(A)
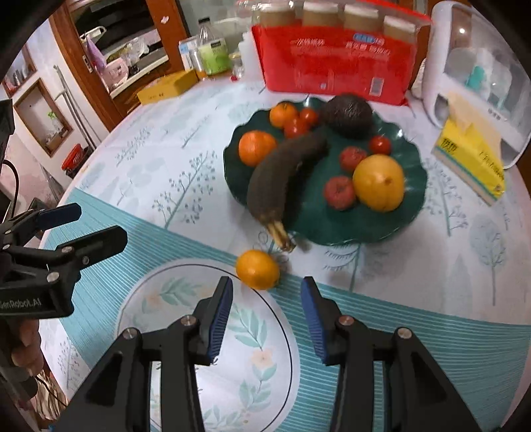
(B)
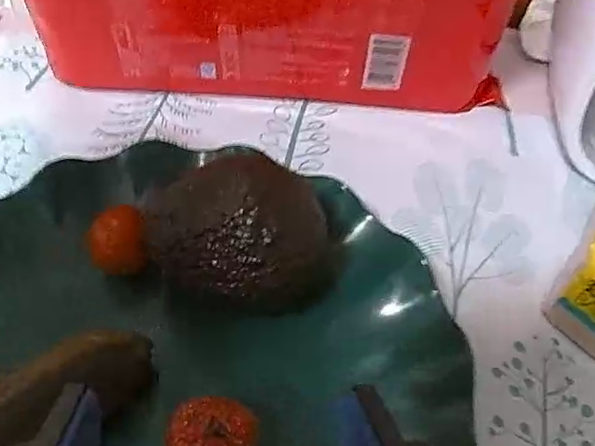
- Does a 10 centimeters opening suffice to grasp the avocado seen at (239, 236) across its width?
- Yes
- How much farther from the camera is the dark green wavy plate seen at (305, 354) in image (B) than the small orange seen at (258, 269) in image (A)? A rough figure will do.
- 5 centimeters
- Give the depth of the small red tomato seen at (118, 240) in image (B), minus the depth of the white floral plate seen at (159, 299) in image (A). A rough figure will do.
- 5 centimeters
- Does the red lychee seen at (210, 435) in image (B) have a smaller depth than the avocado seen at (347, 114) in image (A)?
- Yes
